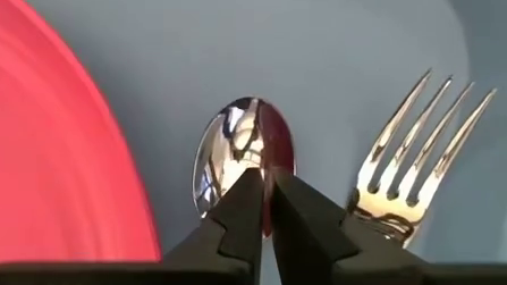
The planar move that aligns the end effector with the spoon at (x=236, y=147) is 1.0 cm left and 1.3 cm up.
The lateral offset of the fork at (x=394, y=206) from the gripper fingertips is 4.1 cm right.
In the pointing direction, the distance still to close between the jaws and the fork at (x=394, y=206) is 0.7 cm.
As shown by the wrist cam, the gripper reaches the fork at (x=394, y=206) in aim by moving down.
